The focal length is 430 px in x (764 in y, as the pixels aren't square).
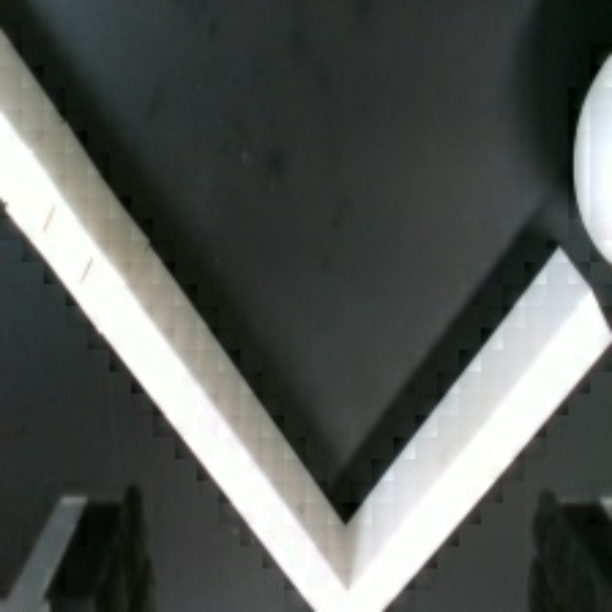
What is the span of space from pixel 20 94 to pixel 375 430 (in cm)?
20.3

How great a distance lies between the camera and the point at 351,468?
26.0 cm

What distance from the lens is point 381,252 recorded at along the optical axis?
0.742 feet

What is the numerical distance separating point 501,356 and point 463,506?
49 mm

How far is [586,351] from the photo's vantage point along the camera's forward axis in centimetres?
20.3

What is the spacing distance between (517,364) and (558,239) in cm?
4.5

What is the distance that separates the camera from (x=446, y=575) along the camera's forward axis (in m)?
0.281

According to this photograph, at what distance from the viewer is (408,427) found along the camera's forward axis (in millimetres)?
252

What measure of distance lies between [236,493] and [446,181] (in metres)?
0.140

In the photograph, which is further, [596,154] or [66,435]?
[66,435]

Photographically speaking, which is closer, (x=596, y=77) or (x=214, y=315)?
(x=596, y=77)

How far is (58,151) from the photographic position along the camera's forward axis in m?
0.199

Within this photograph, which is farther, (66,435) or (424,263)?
(66,435)

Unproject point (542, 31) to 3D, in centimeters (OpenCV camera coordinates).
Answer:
(10.6, -7.0, 19.8)

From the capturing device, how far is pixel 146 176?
217 millimetres

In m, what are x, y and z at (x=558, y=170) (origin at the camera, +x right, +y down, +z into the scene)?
(0.123, -0.036, 0.214)

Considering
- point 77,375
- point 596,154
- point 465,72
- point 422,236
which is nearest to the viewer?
point 596,154

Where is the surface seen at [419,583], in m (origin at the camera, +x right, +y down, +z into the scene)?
(0.071, 0.104, 0.283)

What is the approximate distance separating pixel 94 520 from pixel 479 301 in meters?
0.205

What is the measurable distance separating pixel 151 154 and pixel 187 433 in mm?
80

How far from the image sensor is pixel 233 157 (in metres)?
0.214

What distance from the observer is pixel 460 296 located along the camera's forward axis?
23.2 centimetres

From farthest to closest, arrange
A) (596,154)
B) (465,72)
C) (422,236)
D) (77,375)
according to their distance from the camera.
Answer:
(77,375)
(422,236)
(465,72)
(596,154)
